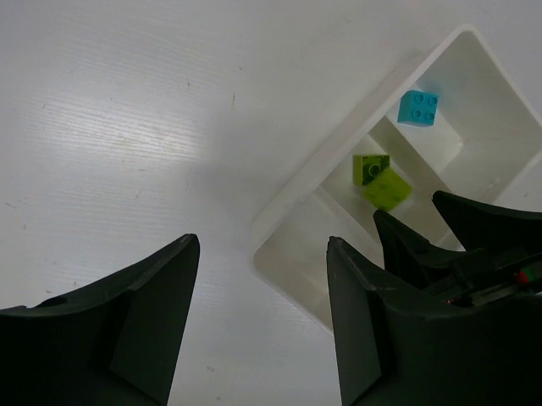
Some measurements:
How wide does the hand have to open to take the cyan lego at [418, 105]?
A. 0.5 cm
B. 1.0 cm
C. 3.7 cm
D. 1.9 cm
C
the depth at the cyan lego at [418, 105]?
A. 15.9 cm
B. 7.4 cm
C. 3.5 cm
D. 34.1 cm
D
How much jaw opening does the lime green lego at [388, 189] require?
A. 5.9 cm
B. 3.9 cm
B
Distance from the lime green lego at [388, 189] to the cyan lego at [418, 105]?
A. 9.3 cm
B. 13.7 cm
A
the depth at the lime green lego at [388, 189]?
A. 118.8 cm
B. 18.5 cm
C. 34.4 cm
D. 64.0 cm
C
